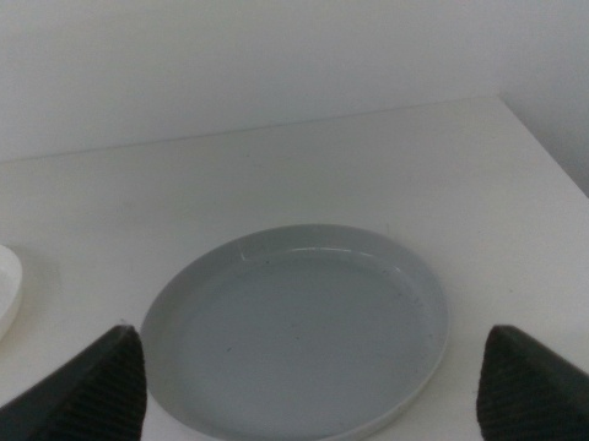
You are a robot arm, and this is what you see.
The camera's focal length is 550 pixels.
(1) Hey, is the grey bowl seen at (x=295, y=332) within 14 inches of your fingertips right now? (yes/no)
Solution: Yes.
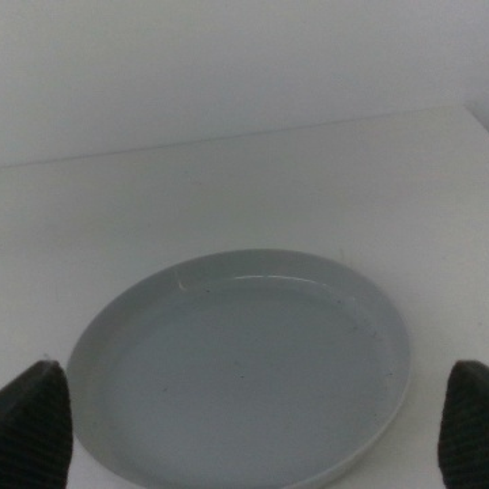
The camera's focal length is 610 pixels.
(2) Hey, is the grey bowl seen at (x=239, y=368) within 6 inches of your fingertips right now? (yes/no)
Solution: No.
